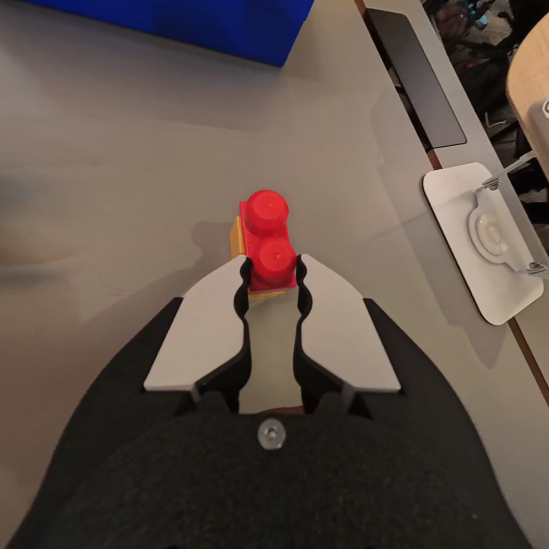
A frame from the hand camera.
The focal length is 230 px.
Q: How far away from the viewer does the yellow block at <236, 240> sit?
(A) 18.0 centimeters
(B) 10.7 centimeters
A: (A) 18.0 centimeters
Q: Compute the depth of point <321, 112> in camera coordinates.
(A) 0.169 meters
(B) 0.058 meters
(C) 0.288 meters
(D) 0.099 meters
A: (C) 0.288 meters
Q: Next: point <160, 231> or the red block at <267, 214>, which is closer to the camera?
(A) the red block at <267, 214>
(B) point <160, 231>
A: (A) the red block at <267, 214>
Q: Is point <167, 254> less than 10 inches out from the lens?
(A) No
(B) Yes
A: (B) Yes
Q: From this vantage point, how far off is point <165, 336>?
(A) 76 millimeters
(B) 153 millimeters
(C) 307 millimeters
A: (A) 76 millimeters
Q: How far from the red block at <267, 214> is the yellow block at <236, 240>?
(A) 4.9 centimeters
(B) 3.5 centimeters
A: (A) 4.9 centimeters
